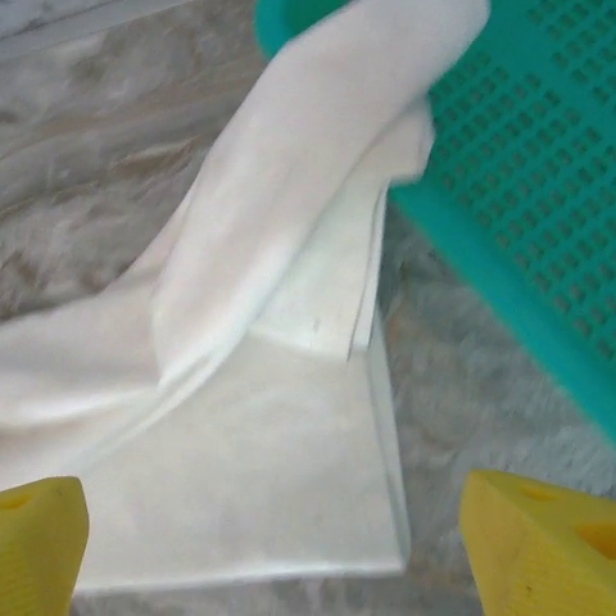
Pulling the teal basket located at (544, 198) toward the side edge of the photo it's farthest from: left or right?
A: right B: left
B
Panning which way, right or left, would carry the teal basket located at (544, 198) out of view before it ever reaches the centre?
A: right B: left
B
